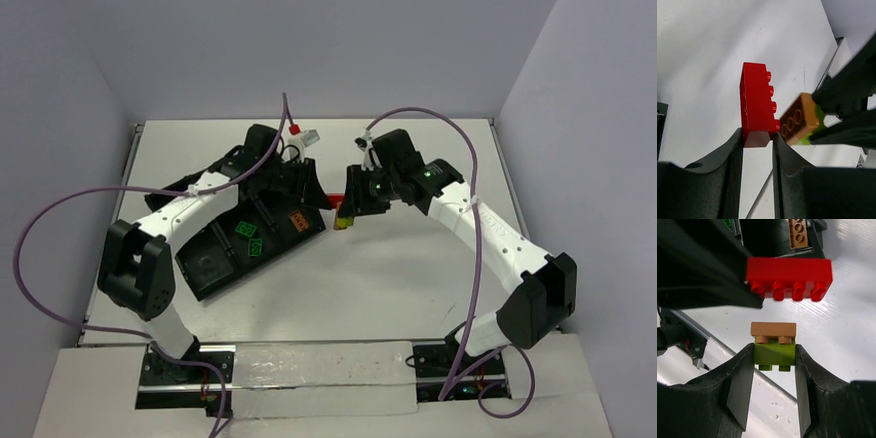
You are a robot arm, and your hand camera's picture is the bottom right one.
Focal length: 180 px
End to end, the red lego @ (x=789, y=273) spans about 2.5 inches.
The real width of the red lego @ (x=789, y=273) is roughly 1.1 inches.
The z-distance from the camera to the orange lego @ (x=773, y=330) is 5.0 inches.
